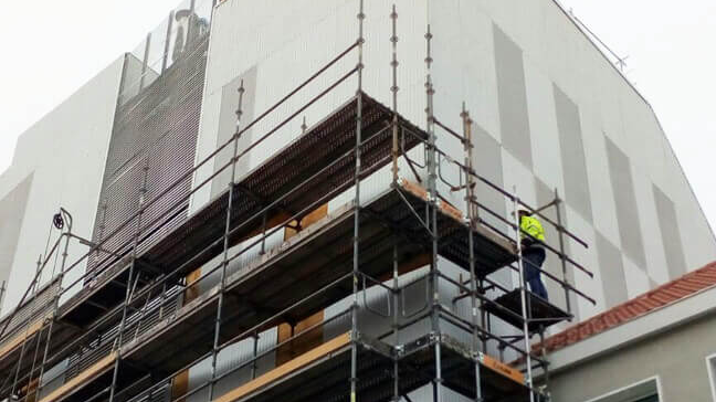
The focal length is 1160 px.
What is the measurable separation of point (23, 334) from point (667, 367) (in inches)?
506

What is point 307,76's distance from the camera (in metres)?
20.3

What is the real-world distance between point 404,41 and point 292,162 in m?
3.11

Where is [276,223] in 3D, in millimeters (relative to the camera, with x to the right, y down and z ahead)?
(-1276, 355, 18204)

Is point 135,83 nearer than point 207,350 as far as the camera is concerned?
No

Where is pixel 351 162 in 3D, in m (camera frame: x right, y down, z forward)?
(-0.09, -0.56, 17.13)

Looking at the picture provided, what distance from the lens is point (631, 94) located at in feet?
85.4

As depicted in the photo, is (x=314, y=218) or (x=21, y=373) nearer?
(x=314, y=218)

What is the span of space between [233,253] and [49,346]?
185 inches

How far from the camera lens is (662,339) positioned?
14.2m

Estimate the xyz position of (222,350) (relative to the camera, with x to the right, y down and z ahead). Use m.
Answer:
(-2.07, 2.29, 17.64)

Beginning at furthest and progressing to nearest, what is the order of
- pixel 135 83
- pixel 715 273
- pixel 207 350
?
pixel 135 83
pixel 207 350
pixel 715 273

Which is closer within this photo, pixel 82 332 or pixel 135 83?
pixel 82 332

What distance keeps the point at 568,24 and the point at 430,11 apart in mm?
5992

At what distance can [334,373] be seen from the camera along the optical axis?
1422 centimetres

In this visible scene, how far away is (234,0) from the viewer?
23.8m

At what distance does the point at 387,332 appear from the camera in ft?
48.6

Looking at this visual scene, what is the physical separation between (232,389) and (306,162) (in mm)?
3543

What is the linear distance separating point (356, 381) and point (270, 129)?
24.1ft

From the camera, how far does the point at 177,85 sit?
24558 millimetres

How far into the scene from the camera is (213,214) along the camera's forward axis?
59.5 ft

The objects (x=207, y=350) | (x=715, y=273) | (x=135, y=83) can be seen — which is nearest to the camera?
(x=715, y=273)

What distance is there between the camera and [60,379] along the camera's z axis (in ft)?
70.1
